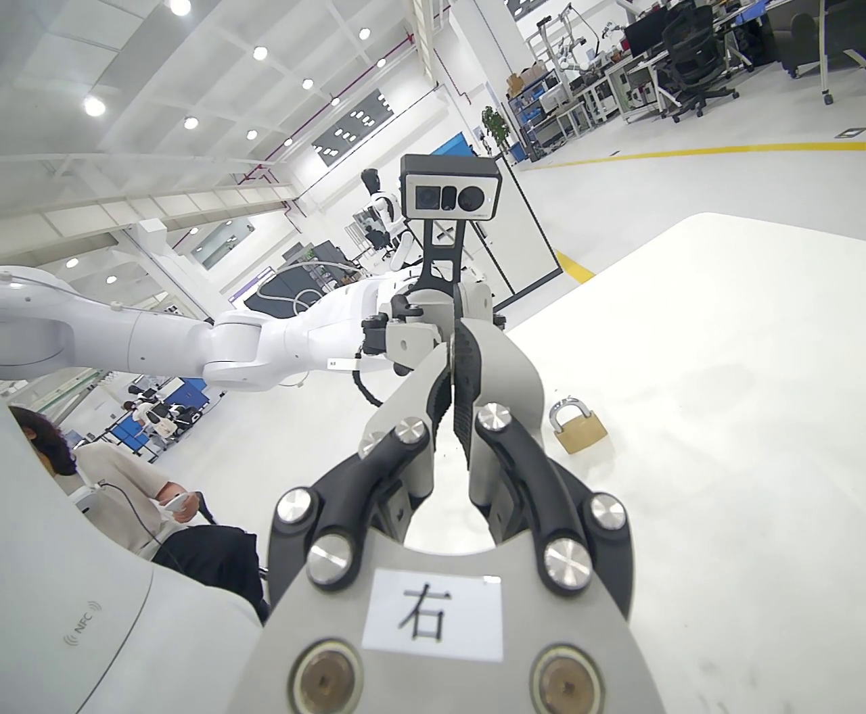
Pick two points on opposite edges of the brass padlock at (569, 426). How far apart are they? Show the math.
Actual span ≈ 4.3 cm
Edges: (555, 436), (593, 412)
Span in pixels = √((593 − 555)² + (436 − 412)²) = 45 px
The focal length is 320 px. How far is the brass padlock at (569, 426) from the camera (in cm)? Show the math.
Depth = focal length × actual span / span in pixels = 320 × 4.3 / 45 = 30.6 cm
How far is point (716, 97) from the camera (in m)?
3.235
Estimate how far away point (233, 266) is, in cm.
596.2
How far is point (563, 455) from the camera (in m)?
0.333
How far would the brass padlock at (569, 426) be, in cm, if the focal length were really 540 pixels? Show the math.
Depth = focal length × actual span / span in pixels = 540 × 4.3 / 45 = 51.6 cm
